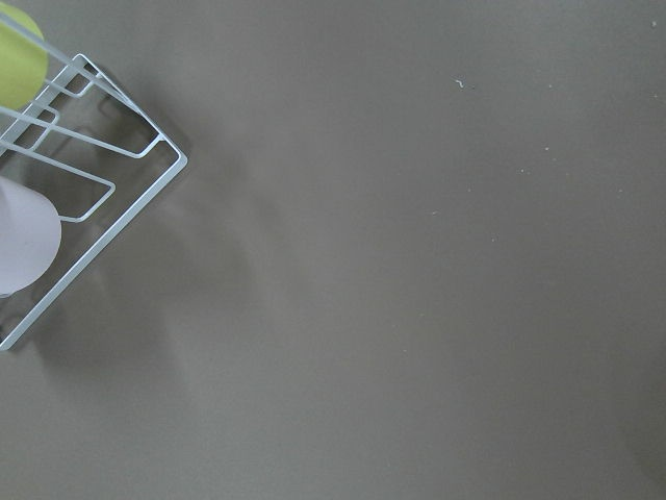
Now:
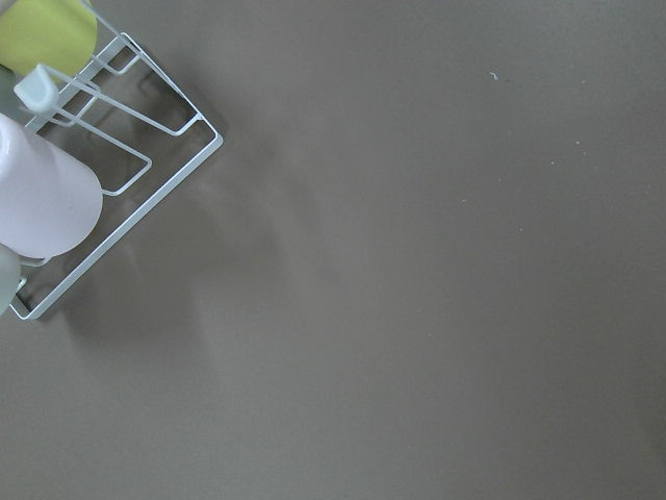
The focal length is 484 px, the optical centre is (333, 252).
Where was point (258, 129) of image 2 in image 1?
[223, 147]
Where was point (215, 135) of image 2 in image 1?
[179, 156]
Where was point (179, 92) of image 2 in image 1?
[139, 112]
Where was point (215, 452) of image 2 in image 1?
[194, 477]
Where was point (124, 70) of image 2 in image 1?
[82, 93]
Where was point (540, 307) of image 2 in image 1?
[515, 317]
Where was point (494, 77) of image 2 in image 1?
[460, 85]
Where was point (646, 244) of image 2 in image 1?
[619, 249]
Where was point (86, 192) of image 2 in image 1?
[43, 224]
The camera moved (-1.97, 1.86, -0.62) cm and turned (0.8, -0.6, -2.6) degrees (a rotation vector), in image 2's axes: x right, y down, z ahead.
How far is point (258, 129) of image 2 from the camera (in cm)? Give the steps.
Same point in image 1: (223, 147)
Lens distortion: small
Corrected for the turn = (223, 147) rotated by (-0.8, 0.6, 2.6) degrees = (233, 150)
Shift in x = 233 - 258 = -25 px
Pixels from centre = 233 - 333 = -100 px
Depth = (focal length × move right - pixels from centre × move ahead) / shift = (484 × (-1.97) - (-100) × (-0.62)) / (-25) = (-953.48 - 62) / (-25) = -1015.48 / (-25) = 40.6 cm
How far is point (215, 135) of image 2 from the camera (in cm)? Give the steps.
Same point in image 1: (179, 156)
Lens distortion: small
Corrected for the turn = (179, 156) rotated by (-0.8, 0.6, 2.6) degrees = (189, 157)
Shift in x = 189 - 215 = -26 px
Pixels from centre = 189 - 333 = -144 px
Depth = (focal length × move right - pixels from centre × move ahead) / shift = (484 × (-1.97) - (-144) × (-0.62)) / (-26) = (-953.48 - 89.28) / (-26) = -1042.76 / (-26) = 40.1 cm
